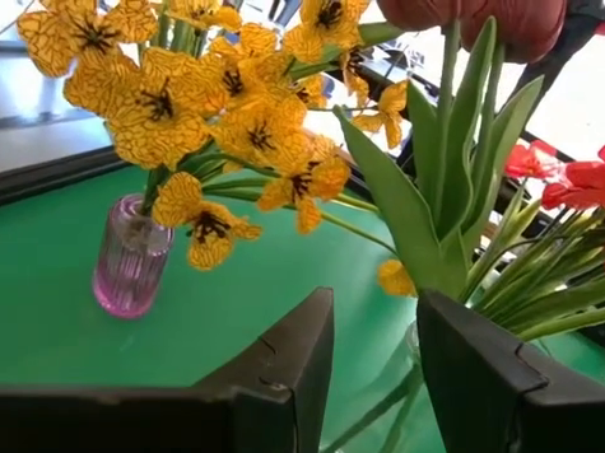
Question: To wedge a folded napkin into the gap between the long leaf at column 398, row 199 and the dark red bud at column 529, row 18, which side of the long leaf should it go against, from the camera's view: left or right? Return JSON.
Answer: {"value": "right"}

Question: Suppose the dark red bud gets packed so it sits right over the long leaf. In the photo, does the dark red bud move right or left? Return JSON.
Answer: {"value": "left"}

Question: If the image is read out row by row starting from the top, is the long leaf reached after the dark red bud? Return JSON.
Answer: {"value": "yes"}

